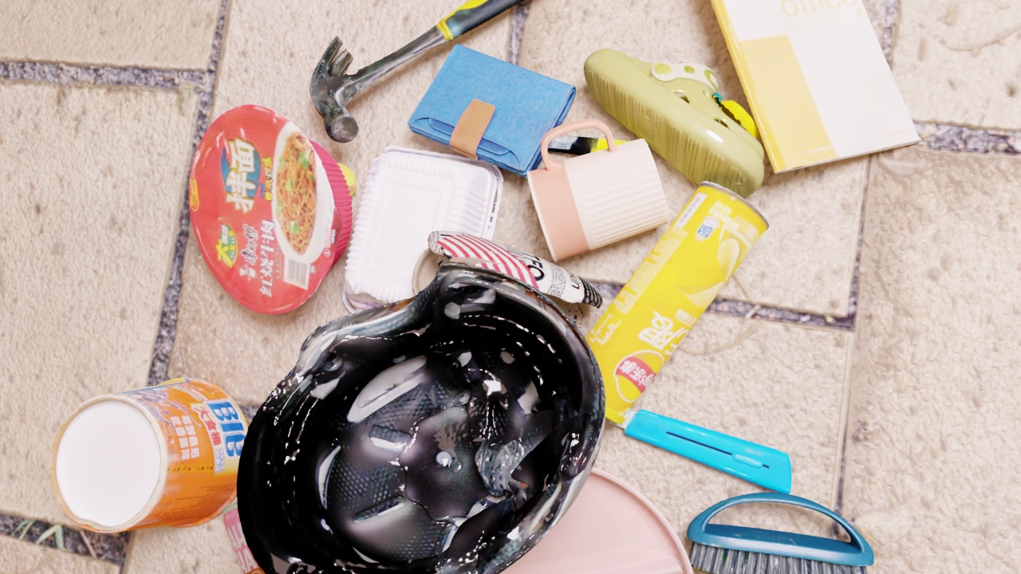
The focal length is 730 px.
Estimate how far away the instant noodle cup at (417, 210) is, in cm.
69.1
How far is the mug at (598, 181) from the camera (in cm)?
64.0
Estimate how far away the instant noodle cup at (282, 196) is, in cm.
69.4
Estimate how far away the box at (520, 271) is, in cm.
64.1
